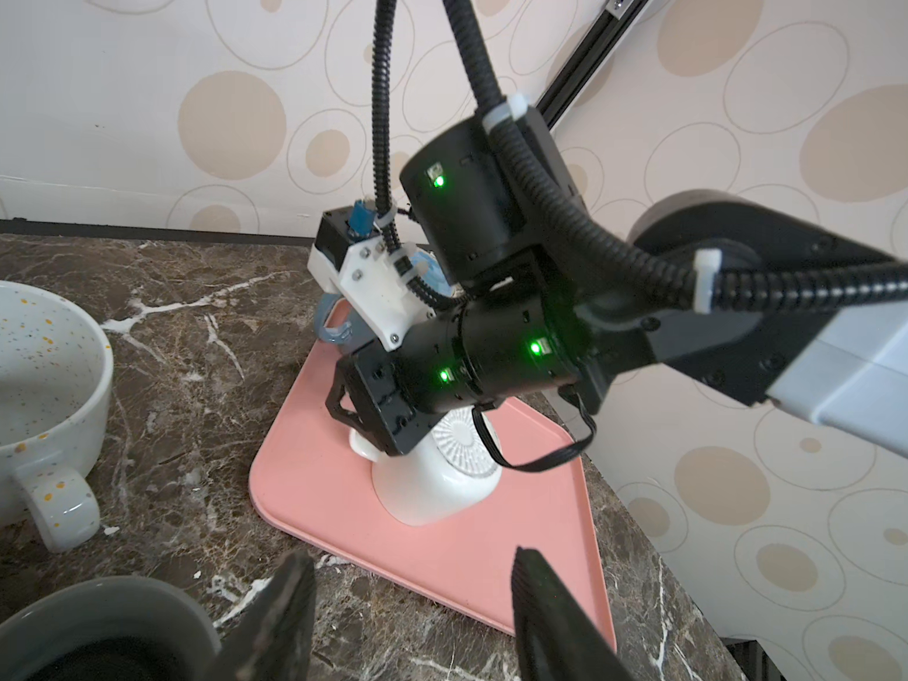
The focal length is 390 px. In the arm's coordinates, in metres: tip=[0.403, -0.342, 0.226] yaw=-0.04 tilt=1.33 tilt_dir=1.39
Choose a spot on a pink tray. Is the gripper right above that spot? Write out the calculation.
Pink tray: pixel (464, 558)
Where the gripper would land: below the picture
Offset right in the picture ≈ 0.183 m
Offset up in the picture ≈ 0.108 m
Picture right, in the arm's axes = (cos(yaw), sin(yaw)) = (cos(-0.04), sin(-0.04)) = (0.999, -0.040)
Picture up, in the arm's axes = (-sin(yaw), cos(yaw)) = (0.040, 0.999)
Move = offset right * picture right + offset up * picture up = 0.183 * (0.999, -0.040) + 0.108 * (0.040, 0.999) = (0.187, 0.101) m
Goal = tip + move = (0.403, -0.342) + (0.187, 0.101) = (0.590, -0.241) m
Distance to move = sqrt(0.187^2 + 0.101^2) = 0.213 m
Lined up (within 0.02 m)? 0.213 >= 0.02, so no
